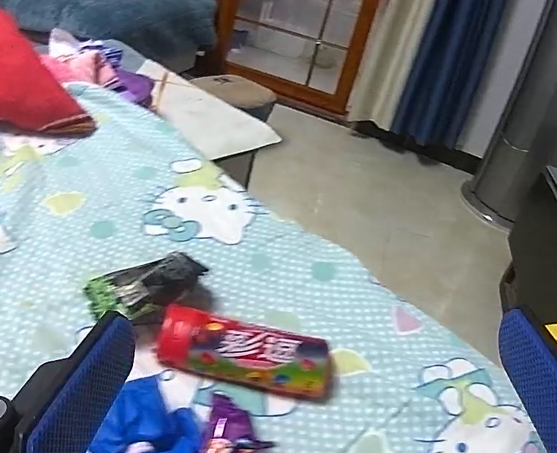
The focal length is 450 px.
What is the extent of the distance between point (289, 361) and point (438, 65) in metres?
1.89

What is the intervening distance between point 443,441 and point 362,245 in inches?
47.62

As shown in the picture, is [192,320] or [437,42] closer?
[192,320]

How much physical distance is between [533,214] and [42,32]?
6.032ft

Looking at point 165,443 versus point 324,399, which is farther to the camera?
point 324,399

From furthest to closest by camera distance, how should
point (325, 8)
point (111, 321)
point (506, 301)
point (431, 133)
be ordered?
point (325, 8) → point (431, 133) → point (506, 301) → point (111, 321)

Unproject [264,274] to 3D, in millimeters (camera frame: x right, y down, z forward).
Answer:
(-10, 35, 328)

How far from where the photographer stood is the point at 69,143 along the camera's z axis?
0.41 metres

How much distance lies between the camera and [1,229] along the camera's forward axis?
0.932 feet

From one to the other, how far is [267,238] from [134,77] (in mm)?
544

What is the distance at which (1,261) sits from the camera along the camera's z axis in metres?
0.26

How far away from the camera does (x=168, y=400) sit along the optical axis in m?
0.22

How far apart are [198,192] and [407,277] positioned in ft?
3.50

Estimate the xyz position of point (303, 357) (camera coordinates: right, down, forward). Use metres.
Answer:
(0.013, 0.071, 0.237)

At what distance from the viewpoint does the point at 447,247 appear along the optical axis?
1.52 meters

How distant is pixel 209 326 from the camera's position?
0.24 m

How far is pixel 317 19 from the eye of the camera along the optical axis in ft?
7.34

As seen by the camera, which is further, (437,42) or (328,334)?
(437,42)

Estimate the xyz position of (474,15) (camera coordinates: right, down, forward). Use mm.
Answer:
(845, -912, 1666)

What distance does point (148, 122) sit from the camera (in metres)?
0.47

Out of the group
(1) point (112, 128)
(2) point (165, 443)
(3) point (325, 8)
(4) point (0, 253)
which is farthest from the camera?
(3) point (325, 8)

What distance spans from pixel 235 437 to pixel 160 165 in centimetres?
28.1

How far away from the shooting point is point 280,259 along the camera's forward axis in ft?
1.12
